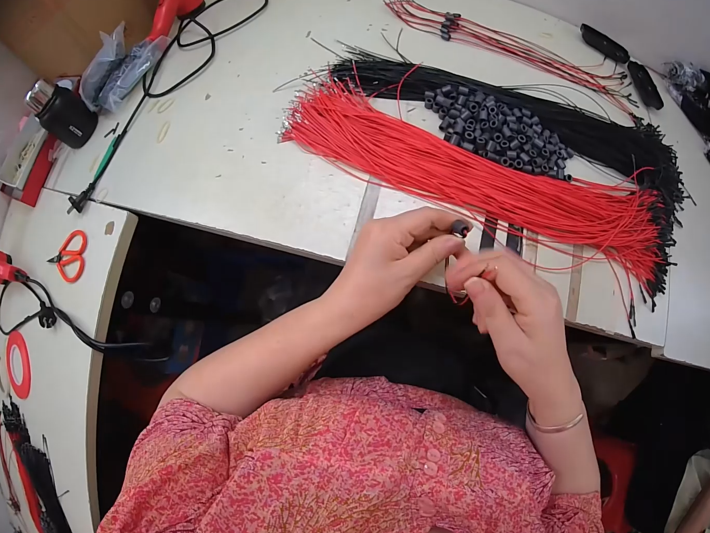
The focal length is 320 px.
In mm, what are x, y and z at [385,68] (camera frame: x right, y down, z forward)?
(37, -247, 339)

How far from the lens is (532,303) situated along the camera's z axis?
0.195 m

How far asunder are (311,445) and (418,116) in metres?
0.364

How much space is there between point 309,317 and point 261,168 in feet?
0.630

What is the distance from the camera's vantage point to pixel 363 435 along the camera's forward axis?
0.223 meters

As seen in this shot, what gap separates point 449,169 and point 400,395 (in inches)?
9.78

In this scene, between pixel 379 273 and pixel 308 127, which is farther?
pixel 308 127

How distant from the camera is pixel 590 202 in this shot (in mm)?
291

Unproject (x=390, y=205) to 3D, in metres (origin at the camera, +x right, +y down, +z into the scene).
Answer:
(0.037, -0.064, 0.328)

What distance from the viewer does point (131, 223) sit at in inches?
14.76

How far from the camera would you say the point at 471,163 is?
318 mm

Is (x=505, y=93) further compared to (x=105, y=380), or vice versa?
(x=105, y=380)

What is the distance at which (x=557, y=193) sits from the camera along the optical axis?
0.973 ft

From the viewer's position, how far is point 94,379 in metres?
0.333

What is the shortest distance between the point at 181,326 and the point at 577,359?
1.172 metres

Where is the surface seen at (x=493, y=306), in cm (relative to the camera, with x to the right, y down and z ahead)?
(9.7, 2.7, 20.8)

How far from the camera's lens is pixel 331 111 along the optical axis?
343 mm

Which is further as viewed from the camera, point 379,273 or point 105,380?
point 105,380

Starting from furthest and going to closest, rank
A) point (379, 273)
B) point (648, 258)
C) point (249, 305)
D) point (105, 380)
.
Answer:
point (249, 305)
point (105, 380)
point (648, 258)
point (379, 273)

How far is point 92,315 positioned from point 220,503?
14.17 inches

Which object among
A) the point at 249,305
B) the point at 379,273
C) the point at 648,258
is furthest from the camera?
the point at 249,305

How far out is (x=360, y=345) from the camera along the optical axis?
15.31 inches

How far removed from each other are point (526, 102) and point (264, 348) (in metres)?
0.422
